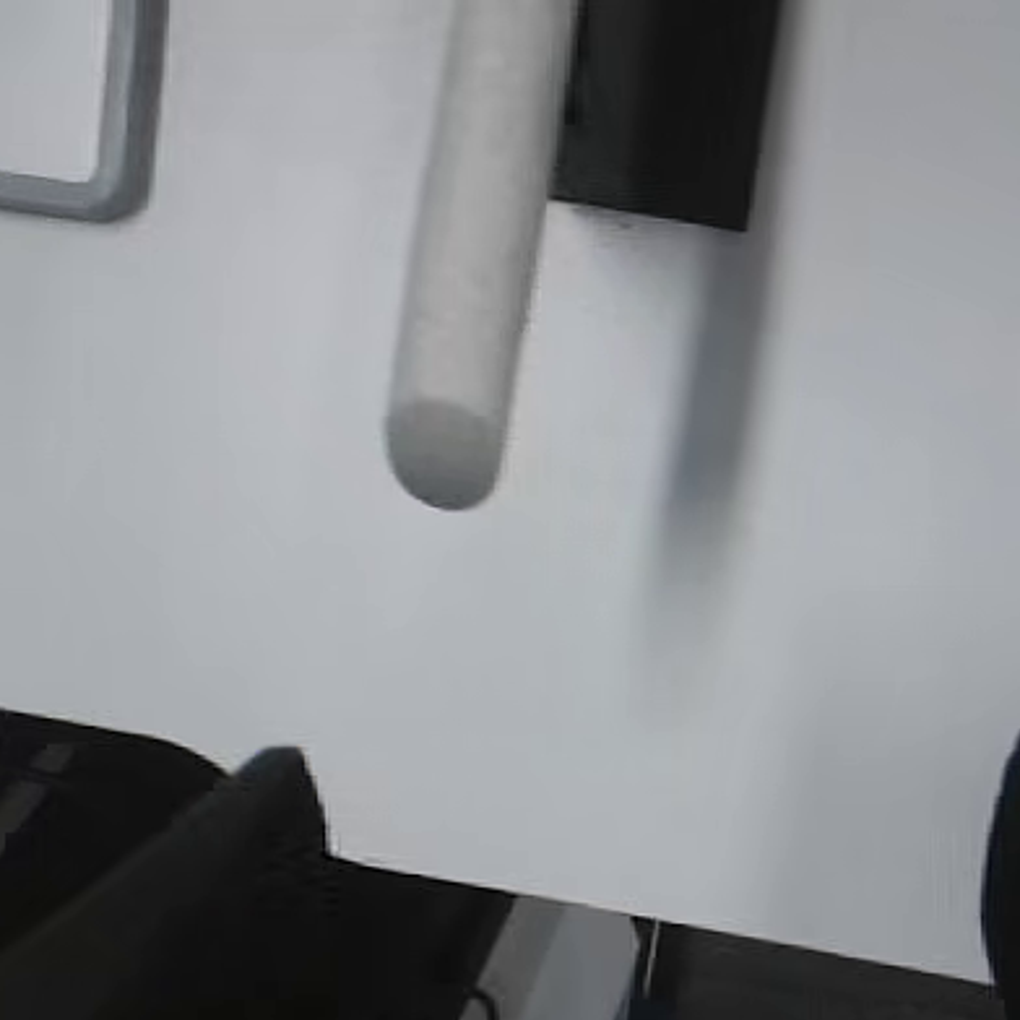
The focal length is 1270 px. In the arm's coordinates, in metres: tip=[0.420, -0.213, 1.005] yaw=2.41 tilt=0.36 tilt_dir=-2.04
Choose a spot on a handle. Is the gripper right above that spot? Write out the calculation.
Handle: at (506, 58)
Spot straight below the gripper: (727, 600)
Offset right in the image ≈ -0.031 m
Offset up in the image ≈ 0.099 m
Image right, in the arm's axes = (cos(yaw), sin(yaw)) = (cos(2.41), sin(2.41)) = (-0.744, 0.668)
Image up, in the arm's axes = (-sin(yaw), cos(yaw)) = (-0.668, -0.744)
Move = offset right · image right + offset up · image up = -0.031 · (-0.744, 0.668) + 0.099 · (-0.668, -0.744) = (-0.043, -0.094) m
New position = tip + move = (0.420, -0.213) + (-0.043, -0.094) = (0.377, -0.307) m
Length of the move = √((-0.043)² + (-0.094)²) = 0.103 m
Lined up (within 0.02 m)? 0.103 ≥ 0.02, so no
